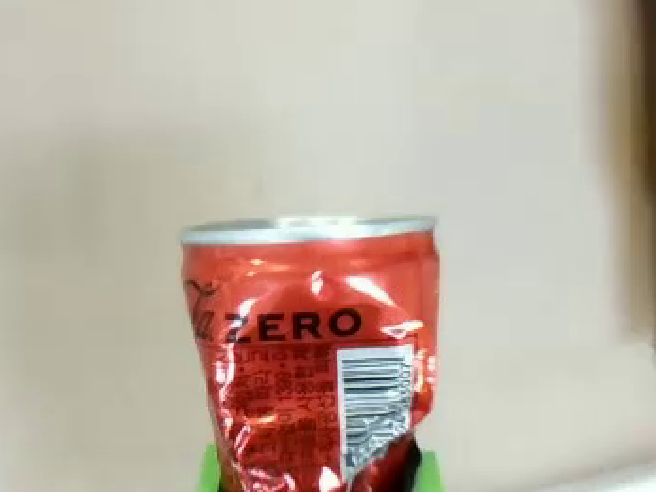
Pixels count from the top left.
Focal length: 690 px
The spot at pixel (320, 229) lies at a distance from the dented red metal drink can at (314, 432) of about 4 cm.
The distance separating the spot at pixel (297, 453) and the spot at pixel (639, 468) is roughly 28 cm.
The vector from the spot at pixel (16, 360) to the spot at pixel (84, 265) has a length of 5 cm.
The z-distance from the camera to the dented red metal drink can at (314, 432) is 12 cm.
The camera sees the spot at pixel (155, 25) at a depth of 24 cm.
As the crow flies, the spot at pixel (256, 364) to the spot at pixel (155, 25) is 17 cm.
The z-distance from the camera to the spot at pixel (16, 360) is 26 cm.
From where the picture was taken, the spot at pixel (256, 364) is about 12 cm away.
